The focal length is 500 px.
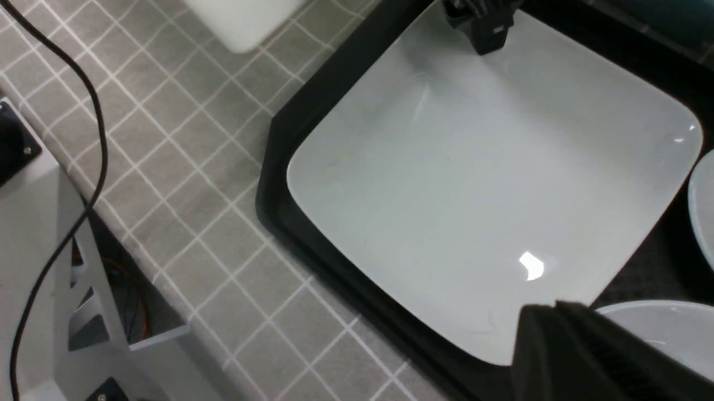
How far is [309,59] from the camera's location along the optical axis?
454mm

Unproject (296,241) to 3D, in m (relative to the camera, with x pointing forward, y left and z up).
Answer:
(0.398, 0.056, -0.025)

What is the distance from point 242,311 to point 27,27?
15.34 inches

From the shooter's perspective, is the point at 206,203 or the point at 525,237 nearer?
the point at 525,237

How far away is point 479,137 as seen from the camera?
1.312ft

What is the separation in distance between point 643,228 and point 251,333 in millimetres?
292

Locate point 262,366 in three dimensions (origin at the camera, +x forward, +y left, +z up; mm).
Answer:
(376, 78, -116)

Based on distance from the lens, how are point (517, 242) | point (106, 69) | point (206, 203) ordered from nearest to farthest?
1. point (517, 242)
2. point (206, 203)
3. point (106, 69)

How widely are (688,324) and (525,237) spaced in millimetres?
112

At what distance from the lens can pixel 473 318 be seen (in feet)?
1.179

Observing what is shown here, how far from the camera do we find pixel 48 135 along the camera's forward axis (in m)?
0.480

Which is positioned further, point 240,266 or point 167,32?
point 167,32

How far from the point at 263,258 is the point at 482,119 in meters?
0.207

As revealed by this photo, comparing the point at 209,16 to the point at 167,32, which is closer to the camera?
the point at 209,16

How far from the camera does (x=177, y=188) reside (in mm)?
437

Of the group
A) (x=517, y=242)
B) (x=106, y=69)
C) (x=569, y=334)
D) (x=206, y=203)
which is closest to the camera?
(x=569, y=334)

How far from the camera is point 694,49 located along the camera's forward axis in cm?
39.0

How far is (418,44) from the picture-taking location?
0.434 metres

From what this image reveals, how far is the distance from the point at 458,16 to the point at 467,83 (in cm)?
7.2

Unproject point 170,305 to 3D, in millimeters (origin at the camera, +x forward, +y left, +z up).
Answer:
(409, 159, -77)

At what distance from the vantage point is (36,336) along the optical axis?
0.450m

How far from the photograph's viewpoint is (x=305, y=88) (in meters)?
0.419

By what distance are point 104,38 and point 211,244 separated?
25.6cm
